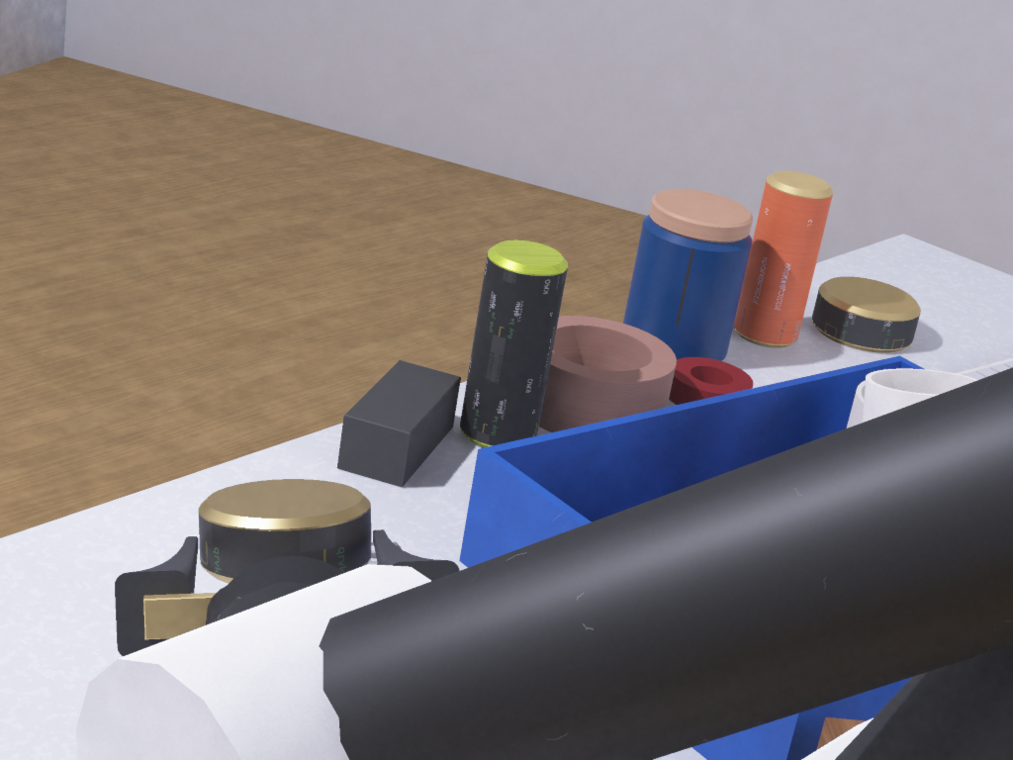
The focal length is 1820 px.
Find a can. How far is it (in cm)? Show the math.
Position in the image: (866, 314)
Edges: (815, 302), (916, 327)
Size in the image = sqrt((916 - 815)^2 + (327 - 302)^2) = 104 px
Real size: about 8.4 cm
Distance from the camera = focal length * real size / size in the image = 1820 * 8.4 / 104 = 147.0 cm
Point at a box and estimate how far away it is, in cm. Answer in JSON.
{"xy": [398, 423], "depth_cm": 114.3}
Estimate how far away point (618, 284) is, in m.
4.066
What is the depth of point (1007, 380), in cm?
54.0
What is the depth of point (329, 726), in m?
0.584
